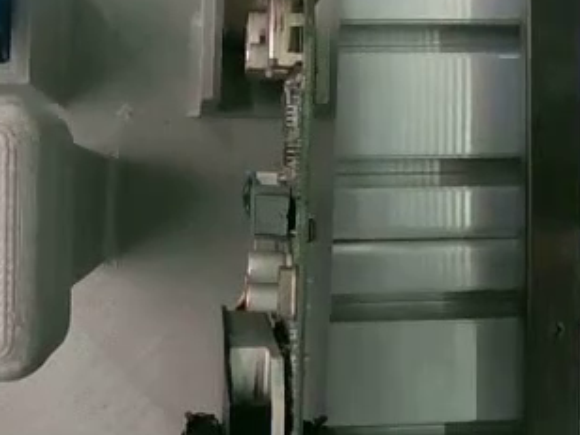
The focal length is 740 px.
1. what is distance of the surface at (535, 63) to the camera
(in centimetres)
I'd estimate 21.3 cm.
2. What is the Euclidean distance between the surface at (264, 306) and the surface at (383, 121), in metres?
0.094 m or so.
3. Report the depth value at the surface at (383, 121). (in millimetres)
It's 225 mm away.
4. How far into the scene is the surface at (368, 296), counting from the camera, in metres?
Approximately 0.227 m.
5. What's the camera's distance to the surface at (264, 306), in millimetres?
150 mm, roughly.
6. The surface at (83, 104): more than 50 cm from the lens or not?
no
